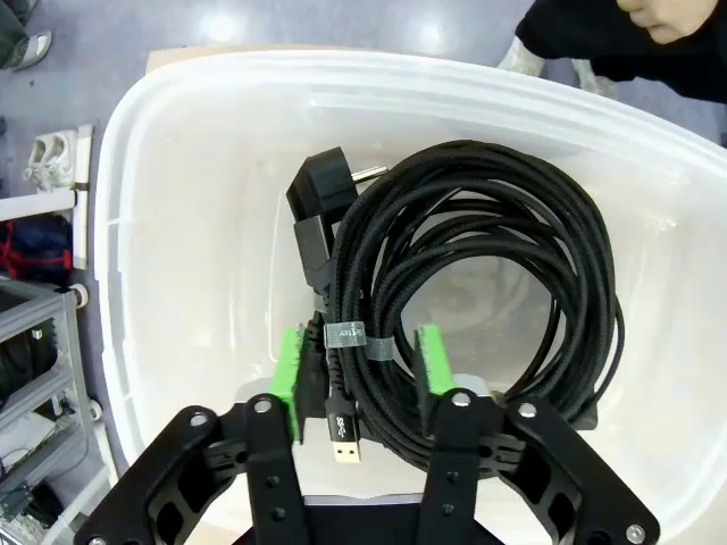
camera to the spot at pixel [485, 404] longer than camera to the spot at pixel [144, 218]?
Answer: No.
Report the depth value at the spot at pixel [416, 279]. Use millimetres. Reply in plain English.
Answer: From where the picture was taken, the spot at pixel [416, 279] is about 189 millimeters away.
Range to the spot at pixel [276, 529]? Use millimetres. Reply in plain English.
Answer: From the viewpoint of this photo, the spot at pixel [276, 529] is 71 millimeters away.
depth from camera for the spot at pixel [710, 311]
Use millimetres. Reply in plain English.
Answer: From the viewpoint of this photo, the spot at pixel [710, 311] is 183 millimeters away.
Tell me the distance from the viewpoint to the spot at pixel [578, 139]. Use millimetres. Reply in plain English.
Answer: From where the picture was taken, the spot at pixel [578, 139] is about 147 millimeters away.
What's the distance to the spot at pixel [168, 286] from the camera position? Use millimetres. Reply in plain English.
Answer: The spot at pixel [168, 286] has a depth from the camera of 191 millimeters.
